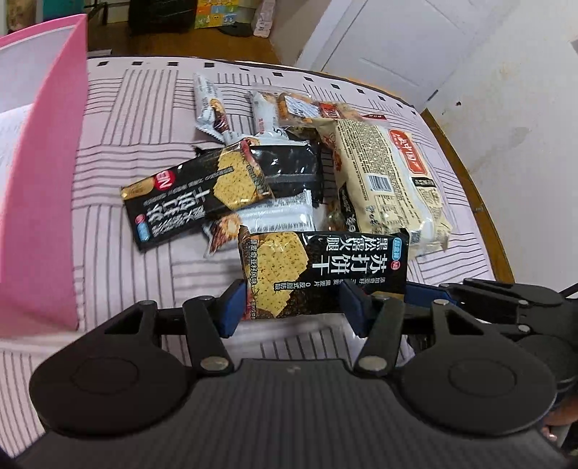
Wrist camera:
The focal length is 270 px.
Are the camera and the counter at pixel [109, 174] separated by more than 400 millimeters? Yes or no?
No.

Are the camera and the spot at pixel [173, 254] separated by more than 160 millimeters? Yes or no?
Yes.

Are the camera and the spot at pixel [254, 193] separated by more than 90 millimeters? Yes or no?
Yes.

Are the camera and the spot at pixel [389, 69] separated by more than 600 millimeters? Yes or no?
Yes.

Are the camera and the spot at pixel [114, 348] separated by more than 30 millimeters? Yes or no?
Yes.

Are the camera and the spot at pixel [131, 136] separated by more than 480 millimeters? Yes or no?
No.

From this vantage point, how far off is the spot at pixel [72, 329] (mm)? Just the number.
132

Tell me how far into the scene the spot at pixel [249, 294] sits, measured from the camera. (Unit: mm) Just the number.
151

